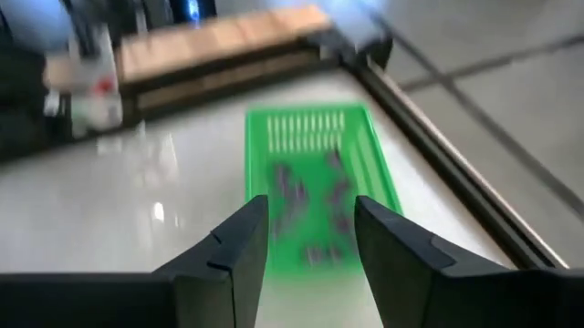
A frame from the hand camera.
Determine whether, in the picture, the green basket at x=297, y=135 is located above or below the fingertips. Above
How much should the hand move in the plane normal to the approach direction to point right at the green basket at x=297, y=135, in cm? 0.5 cm left and 2.2 cm down
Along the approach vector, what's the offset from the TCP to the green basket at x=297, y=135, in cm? 18.4 cm
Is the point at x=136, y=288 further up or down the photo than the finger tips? Down
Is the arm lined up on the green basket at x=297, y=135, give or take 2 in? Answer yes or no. Yes
